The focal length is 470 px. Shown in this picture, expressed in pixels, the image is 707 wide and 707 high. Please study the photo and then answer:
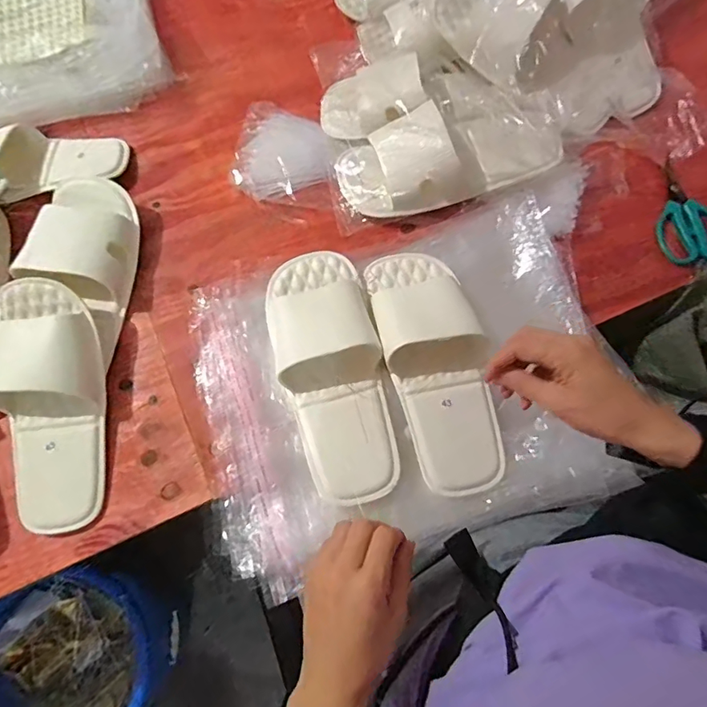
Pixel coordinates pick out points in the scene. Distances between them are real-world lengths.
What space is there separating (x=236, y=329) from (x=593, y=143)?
1.599 ft

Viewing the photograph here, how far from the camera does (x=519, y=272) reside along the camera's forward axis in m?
0.541

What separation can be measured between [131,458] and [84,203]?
305 millimetres

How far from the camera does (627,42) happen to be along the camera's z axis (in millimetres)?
605

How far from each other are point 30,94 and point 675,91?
84.1 centimetres

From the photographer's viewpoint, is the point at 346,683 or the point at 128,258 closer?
the point at 346,683

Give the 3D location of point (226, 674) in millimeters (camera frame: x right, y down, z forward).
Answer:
(-259, 654, 956)

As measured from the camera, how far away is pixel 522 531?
434 millimetres

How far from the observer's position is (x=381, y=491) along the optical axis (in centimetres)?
46.8

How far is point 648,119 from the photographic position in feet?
2.114

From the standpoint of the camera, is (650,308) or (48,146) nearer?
(650,308)

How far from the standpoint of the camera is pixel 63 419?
516mm

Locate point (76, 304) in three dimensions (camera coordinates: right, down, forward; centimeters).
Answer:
(-30.5, -5.4, 52.5)

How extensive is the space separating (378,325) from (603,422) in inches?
9.26

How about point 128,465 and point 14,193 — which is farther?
point 14,193

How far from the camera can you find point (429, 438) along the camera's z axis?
48.5 cm

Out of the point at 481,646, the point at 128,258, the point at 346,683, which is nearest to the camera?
the point at 346,683

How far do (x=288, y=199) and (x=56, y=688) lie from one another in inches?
31.81

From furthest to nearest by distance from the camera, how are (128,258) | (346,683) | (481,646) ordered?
1. (128,258)
2. (481,646)
3. (346,683)

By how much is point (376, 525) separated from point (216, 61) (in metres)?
0.697

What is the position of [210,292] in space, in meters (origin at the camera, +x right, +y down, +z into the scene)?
(-0.163, -0.069, 0.542)

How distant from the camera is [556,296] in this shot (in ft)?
1.737

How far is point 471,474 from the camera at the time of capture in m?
0.476
